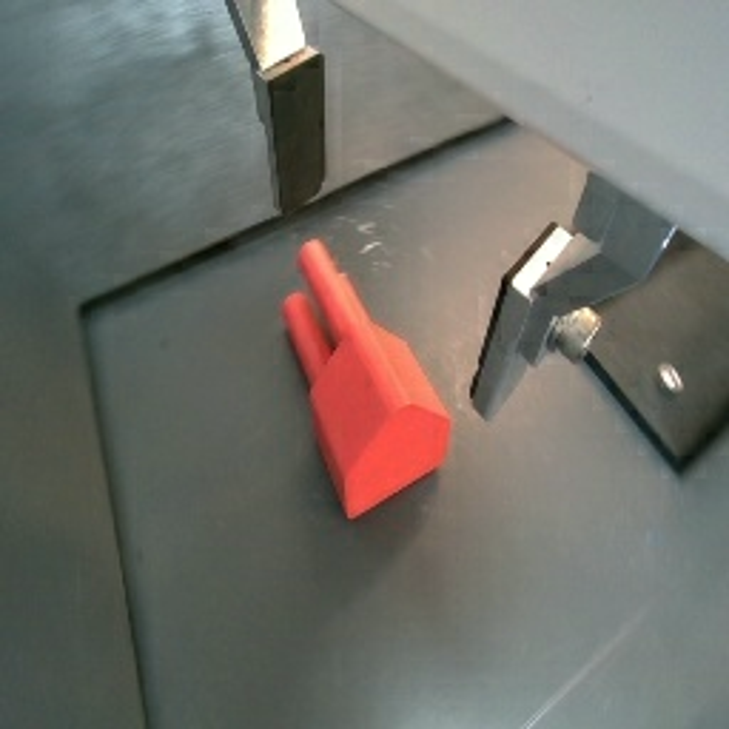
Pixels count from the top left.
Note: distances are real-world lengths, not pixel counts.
How far does the spot at pixel (474, 633) sit from the spot at pixel (197, 431)?
Estimated: 15.1 cm.
In terms of depth, which comes first from the camera: the spot at pixel (129, 488) or the spot at pixel (425, 271)?
The spot at pixel (129, 488), by the look of it.
Checking: how far is the spot at pixel (476, 394) from the spot at pixel (425, 271)?
16.6 cm
Along the optical axis, what's the offset from the spot at pixel (474, 633) to the spot at pixel (303, 294)?
That's about 6.9 cm.
How much distance separates the camera from the spot at pixel (254, 405)?
23.8 cm.
